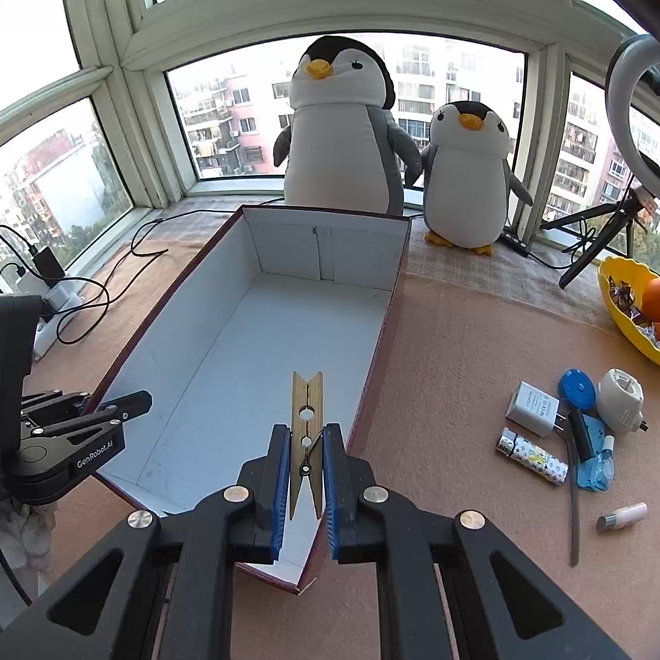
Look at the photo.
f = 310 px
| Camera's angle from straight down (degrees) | 40 |
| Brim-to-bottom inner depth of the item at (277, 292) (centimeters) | 10 |
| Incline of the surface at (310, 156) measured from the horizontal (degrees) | 77 |
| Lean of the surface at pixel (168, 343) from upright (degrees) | 2 |
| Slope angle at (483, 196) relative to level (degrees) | 82 |
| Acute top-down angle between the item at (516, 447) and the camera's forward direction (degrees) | 50 |
